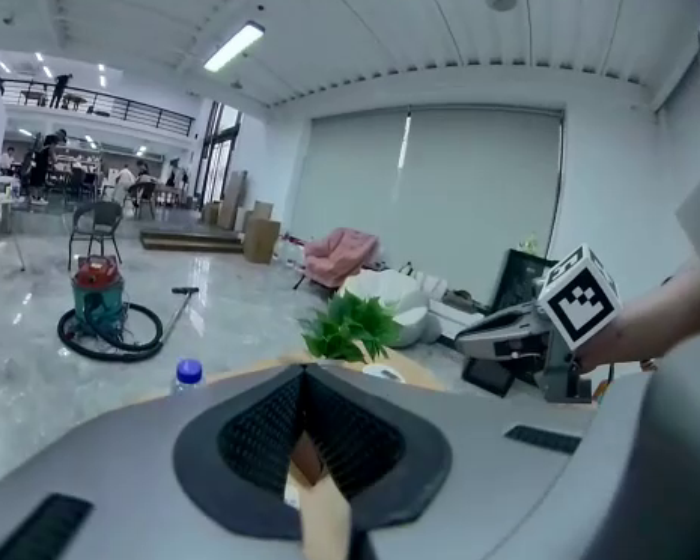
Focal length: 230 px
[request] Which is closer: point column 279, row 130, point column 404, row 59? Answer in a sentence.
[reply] Pretty sure it's point column 404, row 59.
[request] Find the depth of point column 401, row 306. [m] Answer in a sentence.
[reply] I'd estimate 2.2 m.
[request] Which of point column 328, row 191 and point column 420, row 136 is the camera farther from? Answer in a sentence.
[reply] Point column 328, row 191, it's more distant.
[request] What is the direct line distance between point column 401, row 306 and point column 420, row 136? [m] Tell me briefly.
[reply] Roughly 2.0 m.
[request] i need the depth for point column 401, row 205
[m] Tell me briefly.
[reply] Roughly 2.7 m.
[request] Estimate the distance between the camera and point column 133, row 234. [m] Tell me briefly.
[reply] Roughly 2.5 m.
